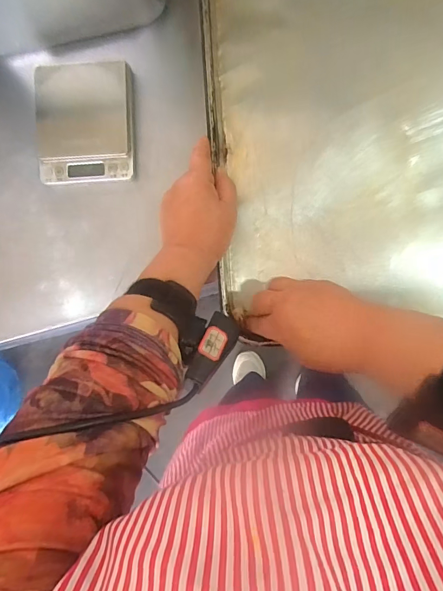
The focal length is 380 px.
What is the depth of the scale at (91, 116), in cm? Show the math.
Edge pixels: (84, 63), (84, 182)
True span: about 12.9 cm
Span in the image = 182 - 63 = 119 px
Depth = focal length * true span / span in the image = 380 * 12.9 / 119 = 41.2 cm
